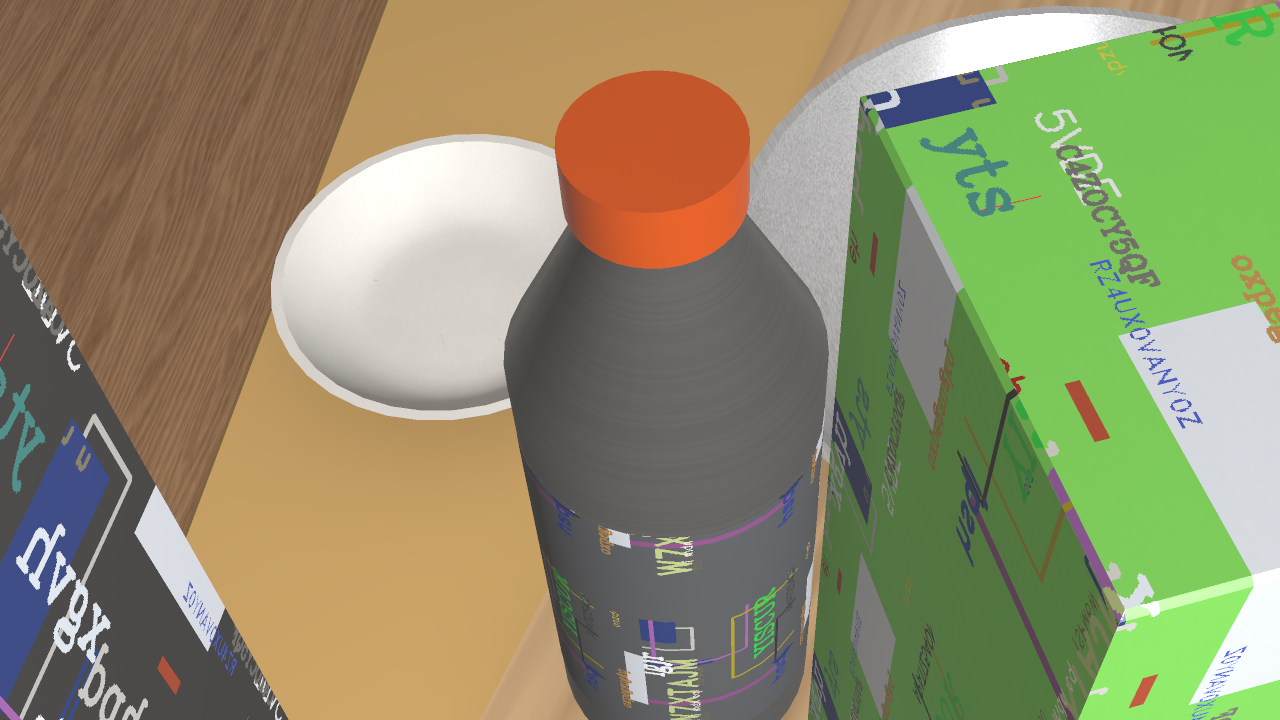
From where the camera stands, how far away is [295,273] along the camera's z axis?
0.445m

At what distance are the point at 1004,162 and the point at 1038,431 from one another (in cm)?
3.8

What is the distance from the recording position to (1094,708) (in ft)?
0.558

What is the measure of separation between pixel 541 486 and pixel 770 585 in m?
0.052

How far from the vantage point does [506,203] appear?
46.9cm

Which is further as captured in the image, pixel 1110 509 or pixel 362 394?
pixel 362 394

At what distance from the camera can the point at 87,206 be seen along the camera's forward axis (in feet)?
4.490

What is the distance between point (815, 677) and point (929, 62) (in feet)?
0.656

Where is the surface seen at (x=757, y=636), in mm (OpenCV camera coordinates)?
(24, 57, 327)

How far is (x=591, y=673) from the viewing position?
34.8 cm

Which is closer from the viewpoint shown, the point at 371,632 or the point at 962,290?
the point at 962,290

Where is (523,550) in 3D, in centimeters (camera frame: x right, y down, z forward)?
(-3.0, 4.9, 40.8)

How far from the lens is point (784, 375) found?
270 mm

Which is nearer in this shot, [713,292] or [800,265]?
[713,292]

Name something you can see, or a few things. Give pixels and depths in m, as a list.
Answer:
- bowl [418, 273]: 0.459 m

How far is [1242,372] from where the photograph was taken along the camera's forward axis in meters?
0.168

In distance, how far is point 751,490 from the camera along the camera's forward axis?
0.279 metres

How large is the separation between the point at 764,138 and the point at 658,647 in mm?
213
